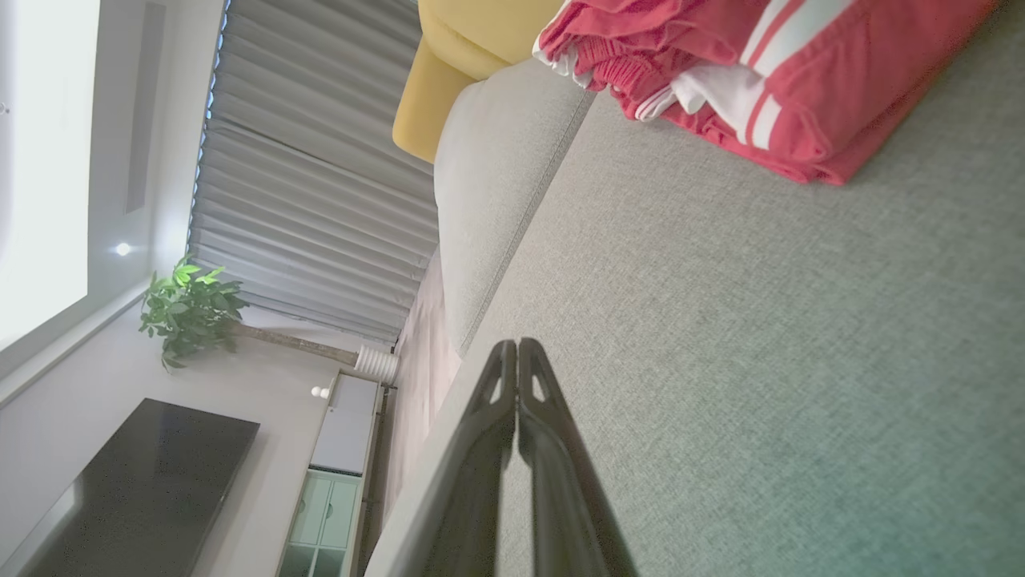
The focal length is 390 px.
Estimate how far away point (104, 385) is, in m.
2.489
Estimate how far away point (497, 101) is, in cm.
88.3
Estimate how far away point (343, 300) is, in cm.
395.8
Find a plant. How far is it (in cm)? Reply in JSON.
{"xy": [194, 303], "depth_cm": 286.6}
